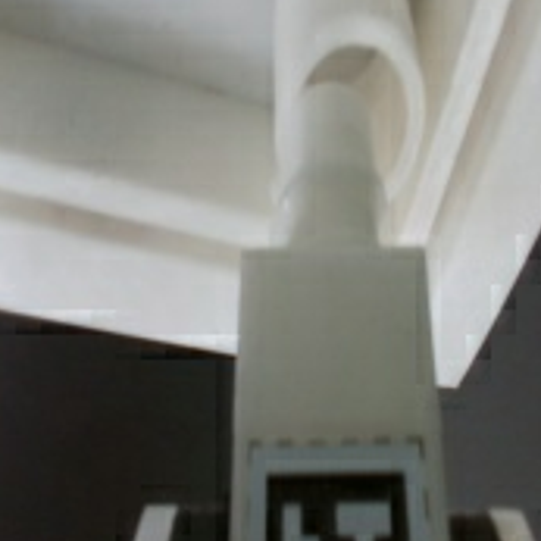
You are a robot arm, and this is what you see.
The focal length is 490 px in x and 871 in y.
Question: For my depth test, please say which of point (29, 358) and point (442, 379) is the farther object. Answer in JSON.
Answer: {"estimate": "point (29, 358)"}

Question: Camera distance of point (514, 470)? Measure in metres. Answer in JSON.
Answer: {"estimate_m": 0.234}

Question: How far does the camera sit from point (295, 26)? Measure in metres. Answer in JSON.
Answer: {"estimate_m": 0.112}

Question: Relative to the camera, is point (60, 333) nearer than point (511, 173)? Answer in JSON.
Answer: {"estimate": false}

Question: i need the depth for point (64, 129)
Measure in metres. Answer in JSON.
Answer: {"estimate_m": 0.125}

